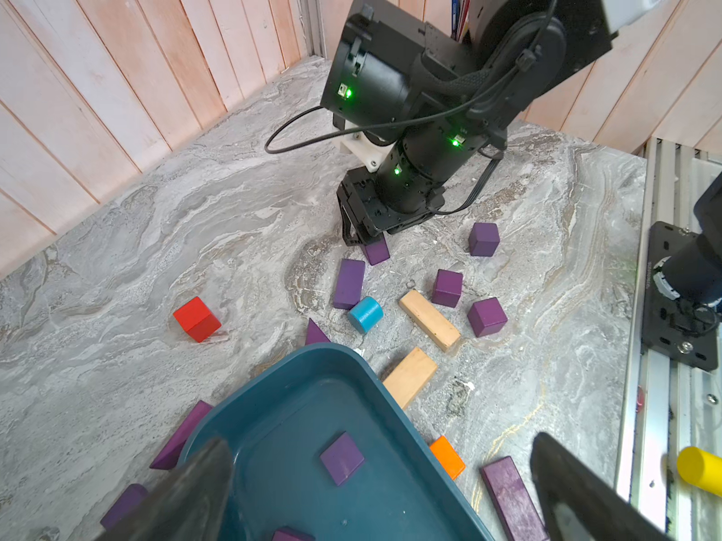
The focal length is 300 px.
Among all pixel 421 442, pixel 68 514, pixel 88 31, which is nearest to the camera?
pixel 421 442

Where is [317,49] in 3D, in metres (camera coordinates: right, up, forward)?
(-0.098, 0.479, 0.721)

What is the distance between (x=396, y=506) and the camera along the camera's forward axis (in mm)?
257

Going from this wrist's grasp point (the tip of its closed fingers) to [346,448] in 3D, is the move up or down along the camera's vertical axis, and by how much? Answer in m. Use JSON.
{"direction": "down", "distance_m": 0.097}

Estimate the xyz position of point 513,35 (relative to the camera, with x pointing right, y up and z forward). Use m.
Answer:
(0.088, 0.125, 0.170)

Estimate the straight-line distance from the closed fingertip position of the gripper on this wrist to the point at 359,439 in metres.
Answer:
0.216

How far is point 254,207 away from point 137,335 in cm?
20.6

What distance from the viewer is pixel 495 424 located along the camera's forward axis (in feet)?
0.945

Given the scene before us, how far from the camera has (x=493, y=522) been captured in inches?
9.82

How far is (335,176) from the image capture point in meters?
0.485

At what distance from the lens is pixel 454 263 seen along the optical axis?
0.391 metres

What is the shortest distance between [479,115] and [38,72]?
519 millimetres

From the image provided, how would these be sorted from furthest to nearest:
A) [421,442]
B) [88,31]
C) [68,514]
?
1. [88,31]
2. [68,514]
3. [421,442]

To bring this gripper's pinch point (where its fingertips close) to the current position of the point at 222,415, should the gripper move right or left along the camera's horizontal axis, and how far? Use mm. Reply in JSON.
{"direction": "left", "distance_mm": 118}

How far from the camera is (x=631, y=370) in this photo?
30.9 centimetres

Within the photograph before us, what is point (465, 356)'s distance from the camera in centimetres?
32.5

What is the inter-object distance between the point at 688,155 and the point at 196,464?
0.760 m

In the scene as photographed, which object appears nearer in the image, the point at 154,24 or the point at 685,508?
the point at 685,508

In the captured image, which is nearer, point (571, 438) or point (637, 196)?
point (571, 438)

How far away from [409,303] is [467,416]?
125mm

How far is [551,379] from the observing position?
30.8 cm

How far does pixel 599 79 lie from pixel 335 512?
0.695m

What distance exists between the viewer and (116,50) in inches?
17.56

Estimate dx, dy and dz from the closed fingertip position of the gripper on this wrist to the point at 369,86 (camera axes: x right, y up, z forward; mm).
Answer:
(0, 166, 108)

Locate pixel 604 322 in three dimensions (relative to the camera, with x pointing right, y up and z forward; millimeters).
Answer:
(290, -58, 340)

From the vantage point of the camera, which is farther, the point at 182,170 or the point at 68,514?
the point at 182,170

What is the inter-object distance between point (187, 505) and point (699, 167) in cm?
74.8
